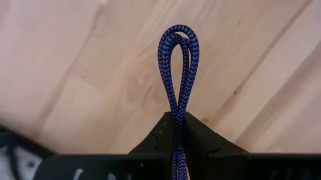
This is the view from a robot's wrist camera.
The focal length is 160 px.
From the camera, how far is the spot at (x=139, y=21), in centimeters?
19 centimeters.
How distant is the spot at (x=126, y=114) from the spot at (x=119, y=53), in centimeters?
8 centimeters.
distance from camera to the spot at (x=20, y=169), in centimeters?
21 centimeters.
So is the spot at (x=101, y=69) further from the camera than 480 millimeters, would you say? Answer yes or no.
No.
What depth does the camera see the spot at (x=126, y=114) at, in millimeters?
214 millimeters.
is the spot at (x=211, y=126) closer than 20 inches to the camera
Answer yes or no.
Yes.
